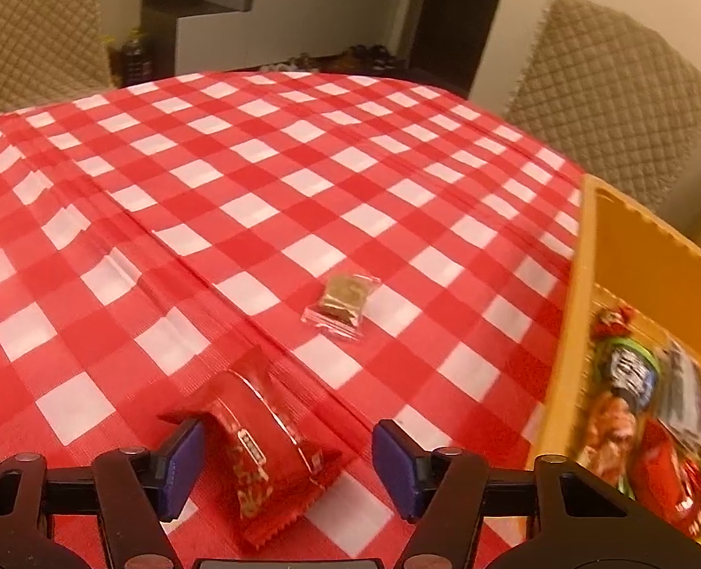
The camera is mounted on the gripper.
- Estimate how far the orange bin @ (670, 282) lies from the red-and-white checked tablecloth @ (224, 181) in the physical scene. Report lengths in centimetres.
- 33.5 cm
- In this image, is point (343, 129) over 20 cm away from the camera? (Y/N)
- Y
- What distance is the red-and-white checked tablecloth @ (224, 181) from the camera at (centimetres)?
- 30.9 cm
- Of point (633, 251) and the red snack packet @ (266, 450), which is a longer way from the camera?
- Point (633, 251)
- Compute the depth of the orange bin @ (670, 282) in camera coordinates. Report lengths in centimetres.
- 30.2 cm
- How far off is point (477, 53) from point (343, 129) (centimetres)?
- 280.5 cm
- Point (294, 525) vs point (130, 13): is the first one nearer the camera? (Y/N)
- Y
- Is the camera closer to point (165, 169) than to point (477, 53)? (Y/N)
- Y
